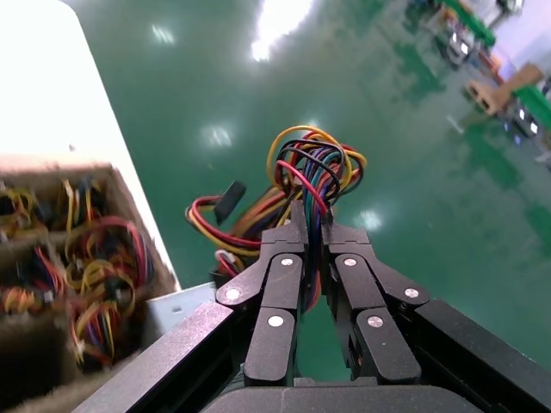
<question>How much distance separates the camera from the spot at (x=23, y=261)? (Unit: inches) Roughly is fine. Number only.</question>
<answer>16</answer>
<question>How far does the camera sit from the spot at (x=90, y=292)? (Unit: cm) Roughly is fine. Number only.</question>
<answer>41</answer>
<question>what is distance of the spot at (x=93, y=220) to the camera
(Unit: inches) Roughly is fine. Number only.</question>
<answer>18</answer>
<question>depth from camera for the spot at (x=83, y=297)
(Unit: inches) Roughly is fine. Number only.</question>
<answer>16</answer>
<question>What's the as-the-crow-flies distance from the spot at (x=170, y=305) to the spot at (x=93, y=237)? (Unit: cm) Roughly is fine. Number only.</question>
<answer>12</answer>
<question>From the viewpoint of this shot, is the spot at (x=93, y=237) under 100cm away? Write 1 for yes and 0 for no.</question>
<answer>1</answer>
